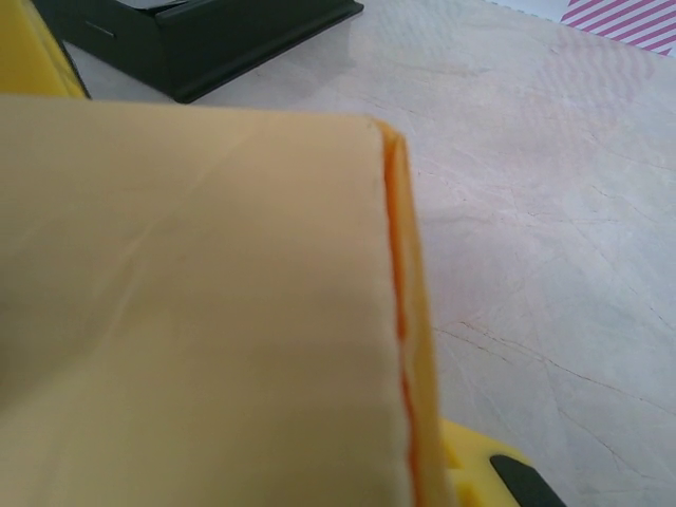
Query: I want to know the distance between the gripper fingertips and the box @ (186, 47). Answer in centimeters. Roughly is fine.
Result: 19 centimeters
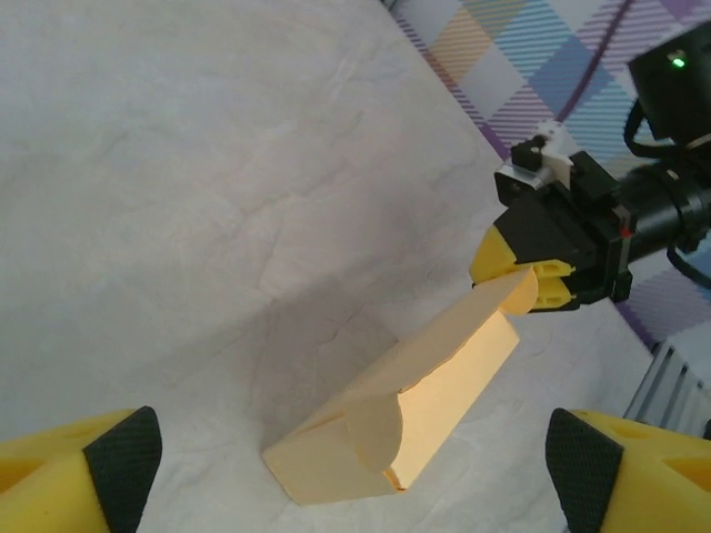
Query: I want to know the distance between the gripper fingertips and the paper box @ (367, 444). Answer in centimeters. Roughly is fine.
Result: 10 centimeters
